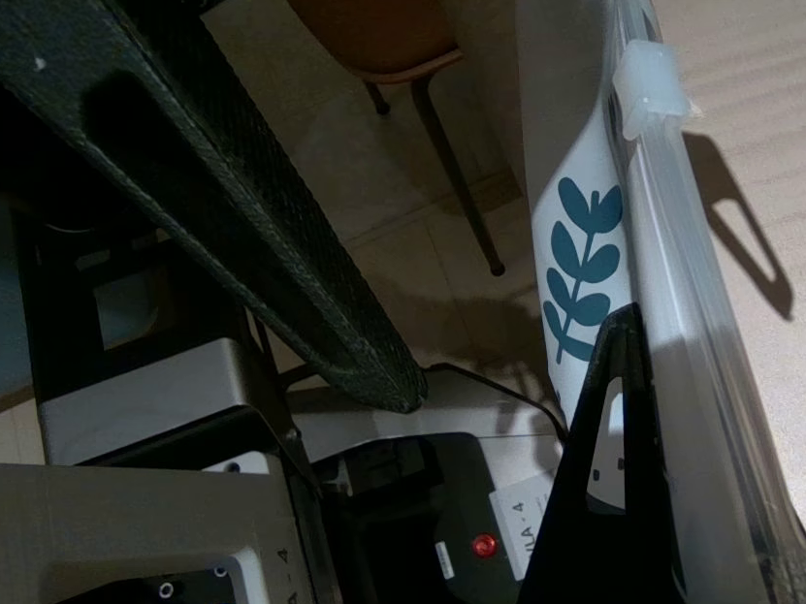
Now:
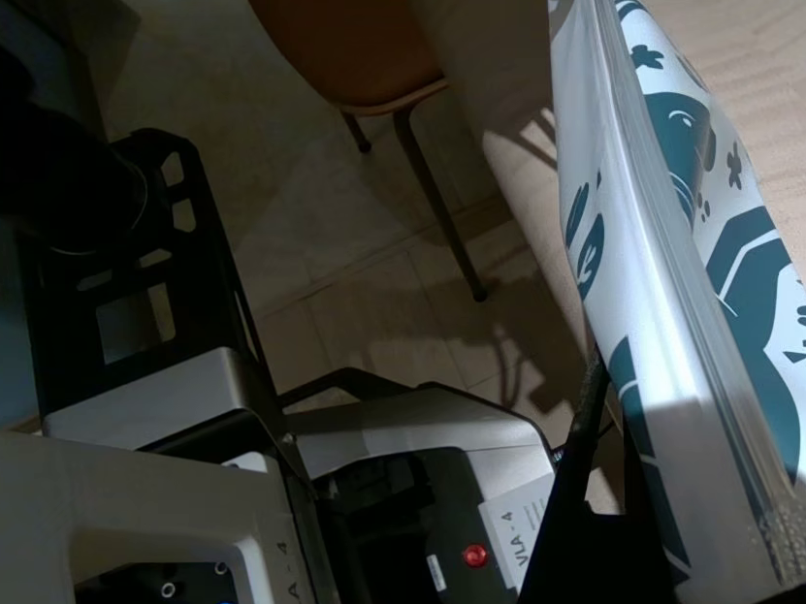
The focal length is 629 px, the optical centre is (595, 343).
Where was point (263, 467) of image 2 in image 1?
[264, 468]
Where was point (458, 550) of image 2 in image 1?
[467, 539]
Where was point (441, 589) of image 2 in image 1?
[449, 577]
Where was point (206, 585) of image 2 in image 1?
[205, 585]
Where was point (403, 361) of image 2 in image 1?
[416, 334]
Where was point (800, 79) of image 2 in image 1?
out of view
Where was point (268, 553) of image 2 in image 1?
[266, 563]
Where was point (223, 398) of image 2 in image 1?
[224, 393]
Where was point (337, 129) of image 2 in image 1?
[354, 89]
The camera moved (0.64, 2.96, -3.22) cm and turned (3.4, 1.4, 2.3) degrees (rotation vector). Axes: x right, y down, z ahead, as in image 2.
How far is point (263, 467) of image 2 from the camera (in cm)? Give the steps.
Match in image 1: (264, 468)
Lens distortion: small
With the camera's turn undone = (264, 468) rotated by (-3.4, -1.4, -2.3) degrees = (245, 523)
Disparity in y = 523 - 467 = 56 px
Pixels from centre = 523 - 343 = 180 px
Depth = (focal length * move down - pixels from centre * move ahead) / disparity = (629 * 2.96 - 180 * (-3.22)) / 56 = (1861.84 - (-579.6)) / 56 = 2441.44 / 56 = 43.6 cm
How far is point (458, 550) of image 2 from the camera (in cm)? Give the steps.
Match in image 1: (467, 539)
Lens distortion: small
With the camera's turn undone = (467, 539) rotated by (-3.4, -1.4, -2.3) degrees = (457, 587)
Disparity in y = 587 - 550 = 37 px
Pixels from centre = 587 - 343 = 244 px
Depth = (focal length * move down - pixels from centre * move ahead) / disparity = (629 * 2.96 - 244 * (-3.22)) / 37 = (1861.84 - (-785.68)) / 37 = 2647.52 / 37 = 71.6 cm
